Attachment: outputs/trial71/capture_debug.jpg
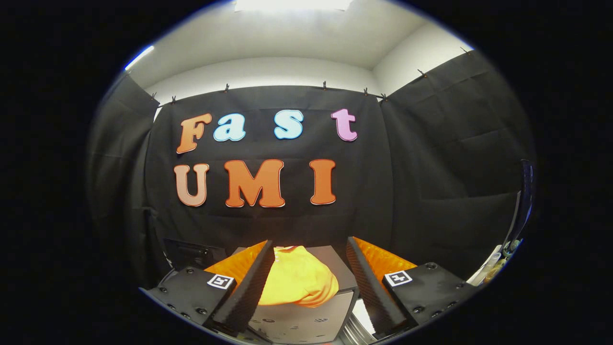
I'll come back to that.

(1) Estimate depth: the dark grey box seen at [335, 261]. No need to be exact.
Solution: approx. 540 millimeters
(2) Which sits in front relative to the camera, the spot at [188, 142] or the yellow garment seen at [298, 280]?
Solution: the yellow garment seen at [298, 280]
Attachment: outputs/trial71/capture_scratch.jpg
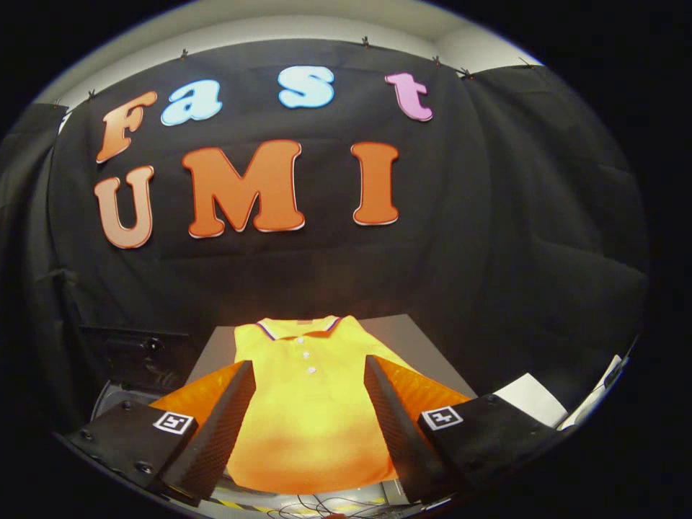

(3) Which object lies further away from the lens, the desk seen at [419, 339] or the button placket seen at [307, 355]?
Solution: the desk
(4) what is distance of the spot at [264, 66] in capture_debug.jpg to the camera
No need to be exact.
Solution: approx. 1224 millimeters
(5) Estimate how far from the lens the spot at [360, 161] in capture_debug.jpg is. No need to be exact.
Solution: approx. 1213 millimeters
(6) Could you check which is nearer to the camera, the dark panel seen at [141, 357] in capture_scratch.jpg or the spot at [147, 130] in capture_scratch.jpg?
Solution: the dark panel seen at [141, 357] in capture_scratch.jpg
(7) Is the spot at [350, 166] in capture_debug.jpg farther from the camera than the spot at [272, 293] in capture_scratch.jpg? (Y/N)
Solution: Y
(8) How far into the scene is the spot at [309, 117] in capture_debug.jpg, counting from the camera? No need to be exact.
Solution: approx. 1178 millimeters
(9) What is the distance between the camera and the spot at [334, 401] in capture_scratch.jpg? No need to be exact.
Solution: approx. 260 millimeters
